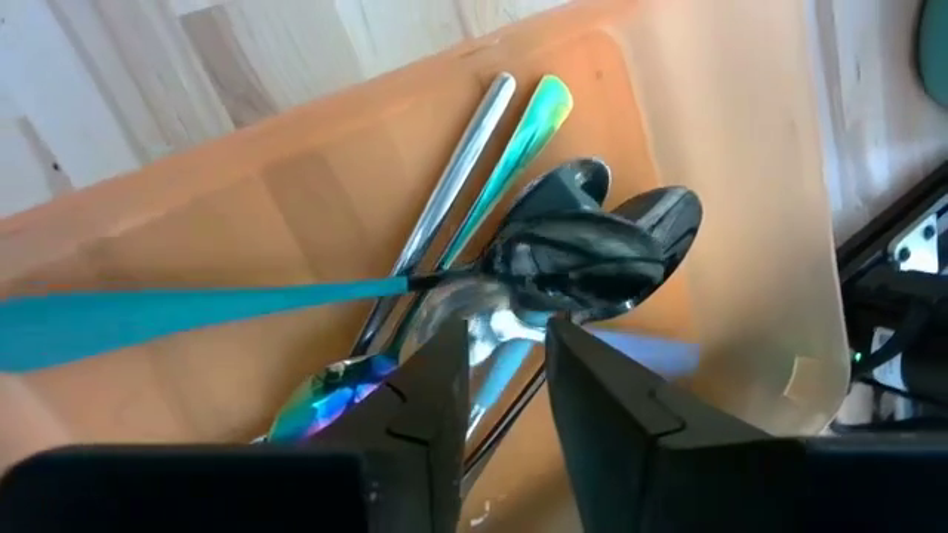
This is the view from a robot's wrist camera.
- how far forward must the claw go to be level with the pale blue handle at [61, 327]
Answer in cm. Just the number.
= 1.9
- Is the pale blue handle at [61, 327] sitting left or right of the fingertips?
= left
